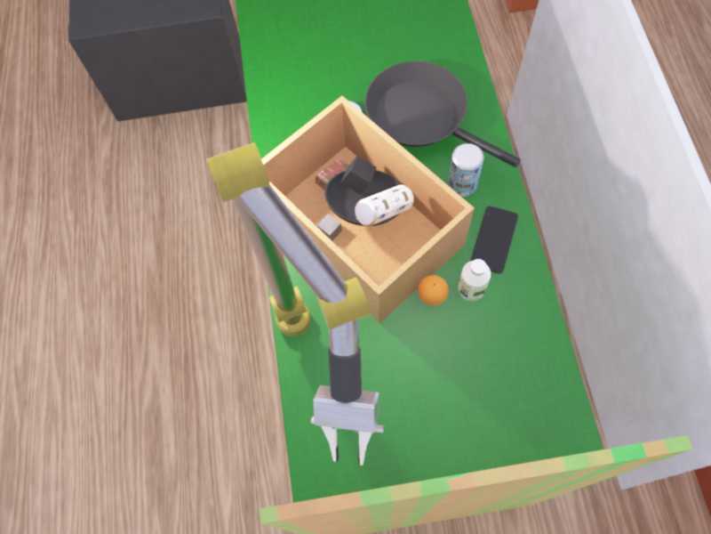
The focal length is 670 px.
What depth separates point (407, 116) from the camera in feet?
5.233

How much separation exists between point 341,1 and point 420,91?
1.175 ft

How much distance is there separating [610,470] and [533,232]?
55.6 centimetres

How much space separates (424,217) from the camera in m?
1.486

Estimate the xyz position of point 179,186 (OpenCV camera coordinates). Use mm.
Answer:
(-653, -298, 2467)

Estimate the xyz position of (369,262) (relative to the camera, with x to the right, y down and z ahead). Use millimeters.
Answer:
(30, -9, 1447)

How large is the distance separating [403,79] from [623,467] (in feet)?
3.309

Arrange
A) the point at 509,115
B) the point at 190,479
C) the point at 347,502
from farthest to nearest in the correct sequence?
the point at 509,115, the point at 190,479, the point at 347,502

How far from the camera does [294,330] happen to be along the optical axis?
1.360 m

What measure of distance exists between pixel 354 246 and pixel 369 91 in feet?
1.289

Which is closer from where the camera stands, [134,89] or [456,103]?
[456,103]

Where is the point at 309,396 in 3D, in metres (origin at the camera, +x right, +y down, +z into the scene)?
(-0.092, 0.260, 1.339)

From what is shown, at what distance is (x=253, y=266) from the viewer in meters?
2.326

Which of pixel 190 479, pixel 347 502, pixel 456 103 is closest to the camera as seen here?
pixel 347 502

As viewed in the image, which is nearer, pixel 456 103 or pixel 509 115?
pixel 456 103

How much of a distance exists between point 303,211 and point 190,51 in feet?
3.663

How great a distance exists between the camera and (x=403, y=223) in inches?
58.33

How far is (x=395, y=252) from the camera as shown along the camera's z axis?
1455mm

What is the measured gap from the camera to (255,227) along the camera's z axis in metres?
0.886

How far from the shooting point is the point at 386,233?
1.474 meters

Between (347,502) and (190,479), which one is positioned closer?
(347,502)

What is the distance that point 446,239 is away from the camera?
1318 mm

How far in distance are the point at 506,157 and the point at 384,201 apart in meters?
0.340
